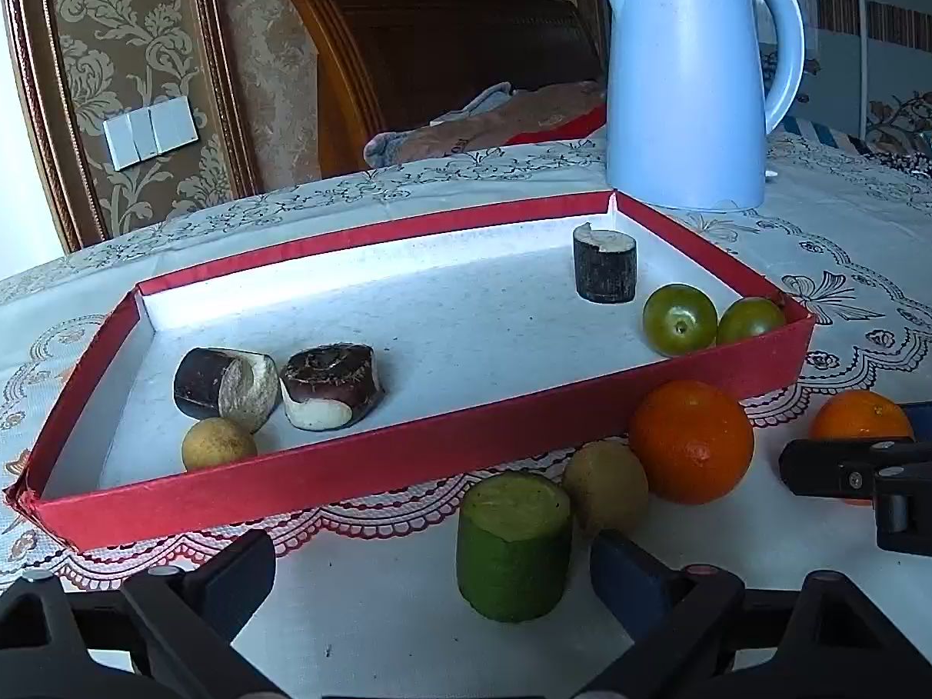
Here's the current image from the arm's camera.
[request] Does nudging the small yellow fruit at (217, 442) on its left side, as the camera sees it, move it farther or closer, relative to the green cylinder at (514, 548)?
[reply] Closer
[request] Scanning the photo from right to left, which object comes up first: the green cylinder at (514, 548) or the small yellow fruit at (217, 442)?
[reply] The green cylinder
